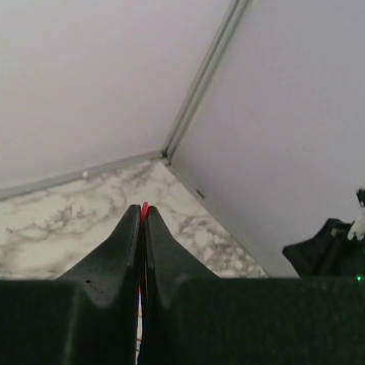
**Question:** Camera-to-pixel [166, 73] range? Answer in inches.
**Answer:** Approximately 36.1 inches.

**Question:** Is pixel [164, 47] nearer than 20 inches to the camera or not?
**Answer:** no

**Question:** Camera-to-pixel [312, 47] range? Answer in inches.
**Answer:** Its depth is about 32.3 inches.

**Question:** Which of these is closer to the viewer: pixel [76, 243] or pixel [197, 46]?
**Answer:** Pixel [76, 243].

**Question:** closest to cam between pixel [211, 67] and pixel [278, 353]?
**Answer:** Pixel [278, 353] is the nearer one.

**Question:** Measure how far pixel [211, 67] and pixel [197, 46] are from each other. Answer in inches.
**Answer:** approx 3.1 inches

